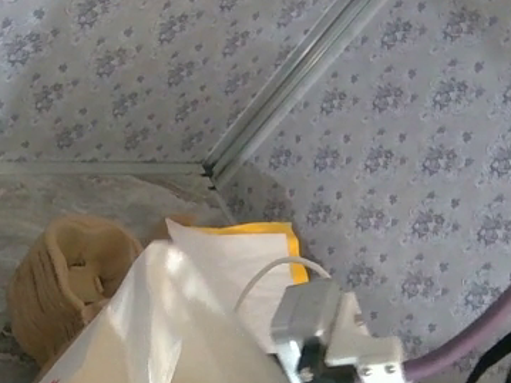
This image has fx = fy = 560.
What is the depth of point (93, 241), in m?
0.544
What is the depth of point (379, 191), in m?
0.805
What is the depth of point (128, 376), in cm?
30.1
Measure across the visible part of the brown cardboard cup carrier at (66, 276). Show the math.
Real span ≈ 14.2 cm
Opposite edges: (17, 339), (111, 221)
Span in the image = √((111 − 17)² + (339 − 221)²) = 151 px
